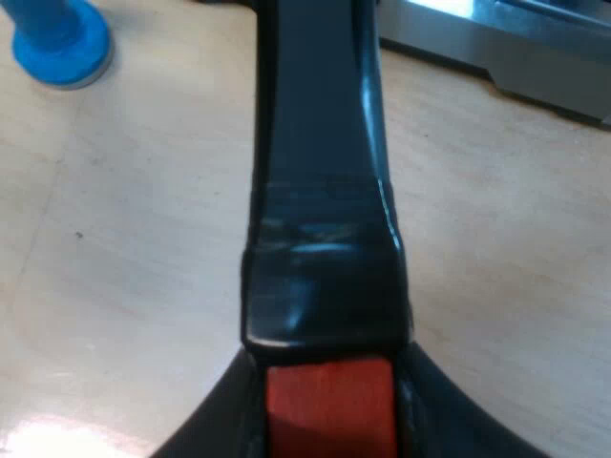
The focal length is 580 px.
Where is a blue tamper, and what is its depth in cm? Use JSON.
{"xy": [59, 43], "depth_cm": 29.7}
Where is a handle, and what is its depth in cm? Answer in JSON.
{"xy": [320, 191], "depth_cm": 9.0}
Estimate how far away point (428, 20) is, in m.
0.280
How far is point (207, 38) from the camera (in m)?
0.326
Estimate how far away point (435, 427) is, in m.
0.074
